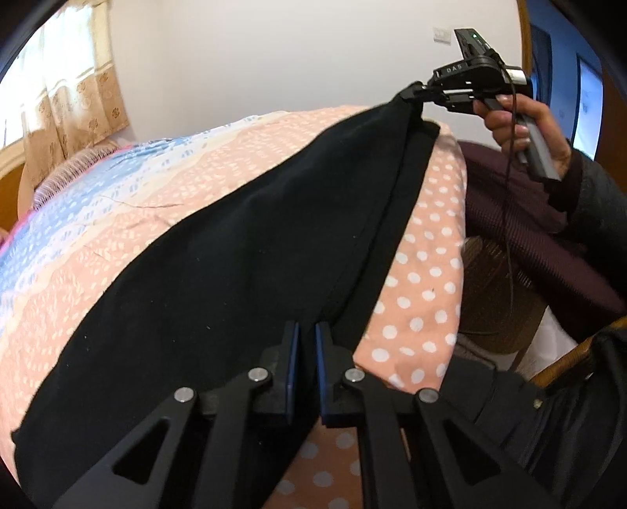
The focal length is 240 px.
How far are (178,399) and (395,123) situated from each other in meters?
0.328

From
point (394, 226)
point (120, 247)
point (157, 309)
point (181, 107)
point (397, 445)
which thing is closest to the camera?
point (397, 445)

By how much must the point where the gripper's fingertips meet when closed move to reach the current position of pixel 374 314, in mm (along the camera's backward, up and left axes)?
(-6, 6, -41)

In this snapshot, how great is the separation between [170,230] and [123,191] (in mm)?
368

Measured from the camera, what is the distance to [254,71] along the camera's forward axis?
3.477ft

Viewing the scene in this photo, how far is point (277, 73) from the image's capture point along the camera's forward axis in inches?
40.12

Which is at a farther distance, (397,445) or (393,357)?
(393,357)

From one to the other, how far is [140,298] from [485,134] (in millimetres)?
1331

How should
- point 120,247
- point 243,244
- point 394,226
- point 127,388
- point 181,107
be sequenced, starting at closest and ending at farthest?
point 127,388
point 243,244
point 394,226
point 120,247
point 181,107

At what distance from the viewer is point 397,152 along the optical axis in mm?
229

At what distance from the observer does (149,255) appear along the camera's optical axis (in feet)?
0.491

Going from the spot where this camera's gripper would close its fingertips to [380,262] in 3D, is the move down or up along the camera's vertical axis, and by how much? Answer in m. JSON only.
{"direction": "up", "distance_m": 0.038}

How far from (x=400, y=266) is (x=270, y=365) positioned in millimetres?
114

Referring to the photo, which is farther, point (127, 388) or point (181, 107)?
point (181, 107)

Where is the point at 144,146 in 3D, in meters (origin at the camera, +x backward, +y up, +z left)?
(-0.725, 0.499, 0.665)

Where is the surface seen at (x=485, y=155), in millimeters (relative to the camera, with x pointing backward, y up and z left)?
(-404, 267, -425)

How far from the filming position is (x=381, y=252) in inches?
6.30

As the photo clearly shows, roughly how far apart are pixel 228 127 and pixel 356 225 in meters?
0.537

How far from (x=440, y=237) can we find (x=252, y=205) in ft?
0.499

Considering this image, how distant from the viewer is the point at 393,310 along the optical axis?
0.139 m

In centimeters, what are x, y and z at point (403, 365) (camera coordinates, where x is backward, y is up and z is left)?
(-11.5, -5.3, -5.2)

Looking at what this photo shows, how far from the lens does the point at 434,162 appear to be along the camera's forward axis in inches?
9.49

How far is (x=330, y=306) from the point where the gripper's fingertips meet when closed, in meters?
0.019

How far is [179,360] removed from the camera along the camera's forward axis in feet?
0.358

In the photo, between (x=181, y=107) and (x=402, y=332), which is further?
(x=181, y=107)

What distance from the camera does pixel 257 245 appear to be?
0.155 meters

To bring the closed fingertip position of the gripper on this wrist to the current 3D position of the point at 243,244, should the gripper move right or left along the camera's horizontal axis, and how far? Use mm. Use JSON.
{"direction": "left", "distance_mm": 41}
